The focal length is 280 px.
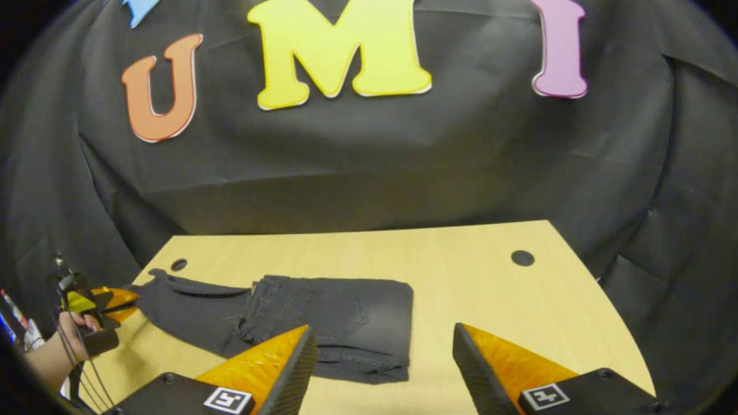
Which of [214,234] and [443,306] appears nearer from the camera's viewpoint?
[443,306]

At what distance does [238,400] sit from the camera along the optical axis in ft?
0.197

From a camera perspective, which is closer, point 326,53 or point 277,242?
point 326,53

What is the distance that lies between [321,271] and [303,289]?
8.4cm

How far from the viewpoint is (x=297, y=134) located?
20.09 inches

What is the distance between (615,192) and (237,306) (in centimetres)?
95.7

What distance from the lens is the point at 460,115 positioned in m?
0.471

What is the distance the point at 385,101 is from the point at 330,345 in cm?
47.2

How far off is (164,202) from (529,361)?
78.4 cm

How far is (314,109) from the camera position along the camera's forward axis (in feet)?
1.599

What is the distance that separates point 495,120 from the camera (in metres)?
0.471

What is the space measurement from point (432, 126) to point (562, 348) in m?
0.500

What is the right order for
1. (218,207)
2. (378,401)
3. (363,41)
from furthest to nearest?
1. (218,207)
2. (363,41)
3. (378,401)

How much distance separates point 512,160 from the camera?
0.520 metres

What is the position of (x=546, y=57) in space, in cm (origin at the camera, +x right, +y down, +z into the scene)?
(34.8, -34.9, 38.5)

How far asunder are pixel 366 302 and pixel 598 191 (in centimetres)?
66.2

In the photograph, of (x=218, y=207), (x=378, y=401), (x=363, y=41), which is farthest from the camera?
(x=218, y=207)

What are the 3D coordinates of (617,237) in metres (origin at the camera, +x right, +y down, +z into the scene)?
(0.759, 0.094, 0.579)

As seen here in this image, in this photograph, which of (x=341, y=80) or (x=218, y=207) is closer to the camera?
(x=341, y=80)

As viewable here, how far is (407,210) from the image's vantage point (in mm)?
598

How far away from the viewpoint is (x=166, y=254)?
623 mm

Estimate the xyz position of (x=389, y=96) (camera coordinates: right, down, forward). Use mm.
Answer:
(37, -232, 467)

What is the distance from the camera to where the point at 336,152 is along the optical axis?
526mm
